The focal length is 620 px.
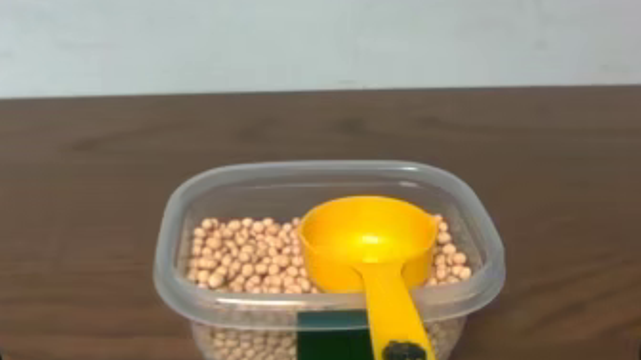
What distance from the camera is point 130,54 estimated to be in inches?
22.89

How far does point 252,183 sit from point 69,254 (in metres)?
0.145

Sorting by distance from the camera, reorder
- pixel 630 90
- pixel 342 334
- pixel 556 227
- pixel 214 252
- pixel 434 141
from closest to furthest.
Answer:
1. pixel 342 334
2. pixel 214 252
3. pixel 556 227
4. pixel 434 141
5. pixel 630 90

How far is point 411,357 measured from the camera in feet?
0.717

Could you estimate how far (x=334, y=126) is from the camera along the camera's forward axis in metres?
0.556

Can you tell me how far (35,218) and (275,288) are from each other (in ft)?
0.729

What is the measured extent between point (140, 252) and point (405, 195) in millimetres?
177

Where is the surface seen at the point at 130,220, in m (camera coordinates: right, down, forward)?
(-0.132, 0.028, 0.428)

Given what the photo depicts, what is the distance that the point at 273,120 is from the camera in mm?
562

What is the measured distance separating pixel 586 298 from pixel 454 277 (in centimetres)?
11.6

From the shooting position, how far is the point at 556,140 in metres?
0.542

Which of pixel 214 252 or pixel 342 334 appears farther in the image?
pixel 214 252

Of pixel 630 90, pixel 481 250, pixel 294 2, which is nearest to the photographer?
pixel 481 250

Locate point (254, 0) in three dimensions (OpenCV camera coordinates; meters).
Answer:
(-0.060, -0.164, 0.568)

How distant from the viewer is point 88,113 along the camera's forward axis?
57.9 centimetres

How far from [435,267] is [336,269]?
0.203ft

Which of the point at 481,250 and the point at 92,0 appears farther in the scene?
the point at 92,0

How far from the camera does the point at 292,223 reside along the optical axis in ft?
1.136

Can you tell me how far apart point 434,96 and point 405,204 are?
1.056ft

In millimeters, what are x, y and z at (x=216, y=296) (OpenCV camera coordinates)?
(-43, 48, 255)

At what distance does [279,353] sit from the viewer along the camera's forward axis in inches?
10.85

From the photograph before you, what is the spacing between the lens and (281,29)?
22.99 inches
